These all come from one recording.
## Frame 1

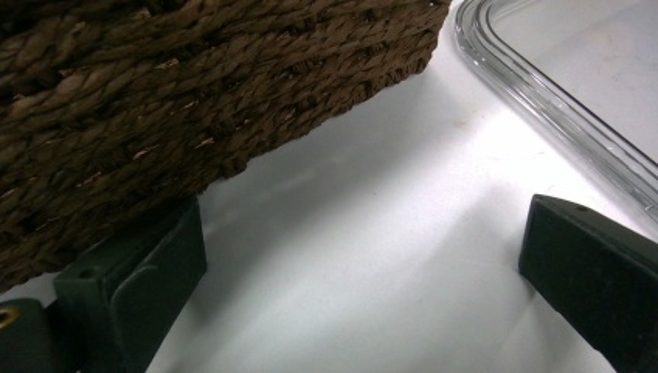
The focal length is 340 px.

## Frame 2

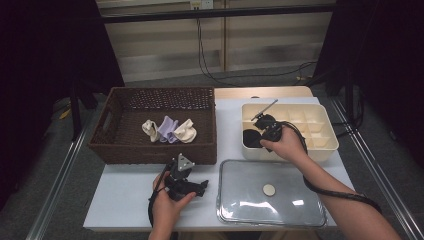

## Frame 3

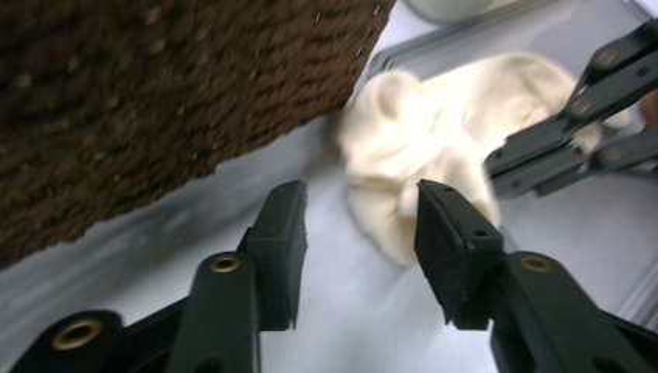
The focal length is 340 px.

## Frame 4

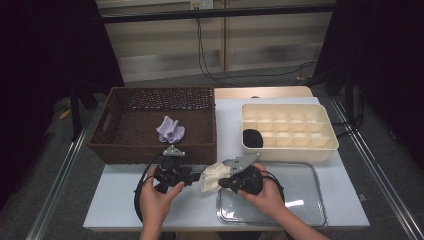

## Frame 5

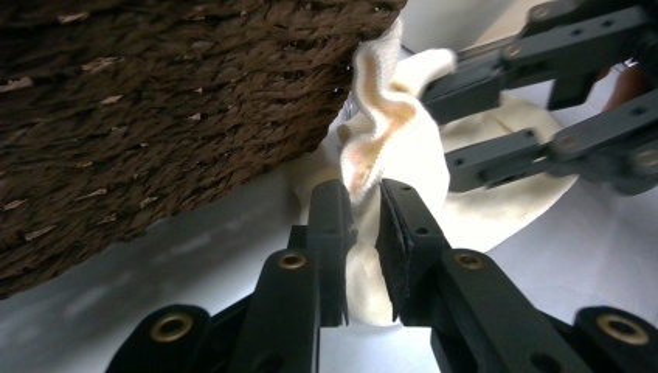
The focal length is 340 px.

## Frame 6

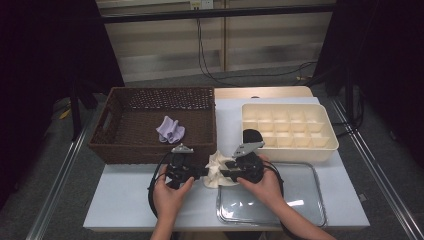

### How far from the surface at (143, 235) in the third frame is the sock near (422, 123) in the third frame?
around 5.1 in

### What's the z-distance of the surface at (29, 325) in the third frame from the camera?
around 4.5 in

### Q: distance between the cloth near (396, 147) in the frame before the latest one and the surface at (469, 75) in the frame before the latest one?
around 2.2 in

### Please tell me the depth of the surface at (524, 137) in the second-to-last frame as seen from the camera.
around 4.2 in

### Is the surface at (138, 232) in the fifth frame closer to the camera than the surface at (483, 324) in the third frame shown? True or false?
false

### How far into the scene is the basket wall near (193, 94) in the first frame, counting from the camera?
around 3.0 in

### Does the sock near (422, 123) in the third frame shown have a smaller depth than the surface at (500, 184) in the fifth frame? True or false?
false

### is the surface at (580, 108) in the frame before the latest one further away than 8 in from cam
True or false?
true

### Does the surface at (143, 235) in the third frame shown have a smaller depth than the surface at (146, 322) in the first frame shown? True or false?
false

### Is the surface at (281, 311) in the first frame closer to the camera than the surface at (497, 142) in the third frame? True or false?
true

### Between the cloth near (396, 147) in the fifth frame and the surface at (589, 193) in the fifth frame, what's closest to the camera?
the cloth near (396, 147) in the fifth frame

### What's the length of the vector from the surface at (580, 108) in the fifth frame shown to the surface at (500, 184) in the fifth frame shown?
around 7.4 in

